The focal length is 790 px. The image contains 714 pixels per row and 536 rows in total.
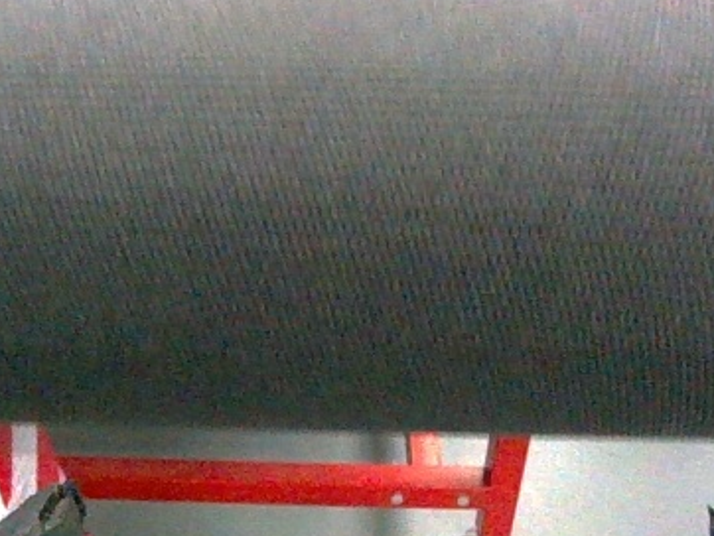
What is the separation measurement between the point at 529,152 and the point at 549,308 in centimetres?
2.6

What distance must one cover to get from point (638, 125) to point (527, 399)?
0.167 feet

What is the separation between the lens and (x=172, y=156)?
137mm

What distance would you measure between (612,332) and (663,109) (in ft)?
0.13

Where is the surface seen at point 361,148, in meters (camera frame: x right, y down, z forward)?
(0.001, -0.019, 0.133)

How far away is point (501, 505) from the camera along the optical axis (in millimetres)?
992

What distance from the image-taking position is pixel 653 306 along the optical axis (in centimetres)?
13.4

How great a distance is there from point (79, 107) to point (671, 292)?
0.10 meters

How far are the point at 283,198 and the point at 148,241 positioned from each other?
0.97 inches

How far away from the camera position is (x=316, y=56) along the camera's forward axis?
14.4 centimetres

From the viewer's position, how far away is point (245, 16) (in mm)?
153

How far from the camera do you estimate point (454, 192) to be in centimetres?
13.2

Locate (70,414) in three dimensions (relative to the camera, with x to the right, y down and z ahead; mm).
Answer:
(-56, 28, 149)

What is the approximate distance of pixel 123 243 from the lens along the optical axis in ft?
0.44

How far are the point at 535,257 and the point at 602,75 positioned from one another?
3.8 cm

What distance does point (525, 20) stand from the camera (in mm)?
164

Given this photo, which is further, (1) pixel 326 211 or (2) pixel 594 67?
(2) pixel 594 67

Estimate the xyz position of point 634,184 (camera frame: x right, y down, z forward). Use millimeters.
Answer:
(45, -14, 134)

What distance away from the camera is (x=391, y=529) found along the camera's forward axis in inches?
43.88
